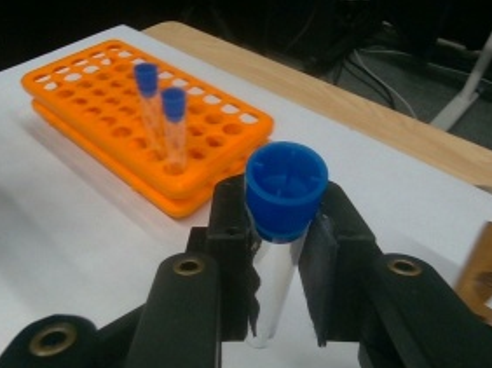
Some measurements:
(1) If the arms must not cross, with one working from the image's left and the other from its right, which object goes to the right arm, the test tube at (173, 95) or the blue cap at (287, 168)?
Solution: the blue cap
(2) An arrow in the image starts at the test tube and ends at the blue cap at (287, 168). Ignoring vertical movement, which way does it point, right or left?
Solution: right
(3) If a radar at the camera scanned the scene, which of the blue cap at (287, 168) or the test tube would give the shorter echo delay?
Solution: the blue cap
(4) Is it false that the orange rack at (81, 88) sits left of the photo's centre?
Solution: no
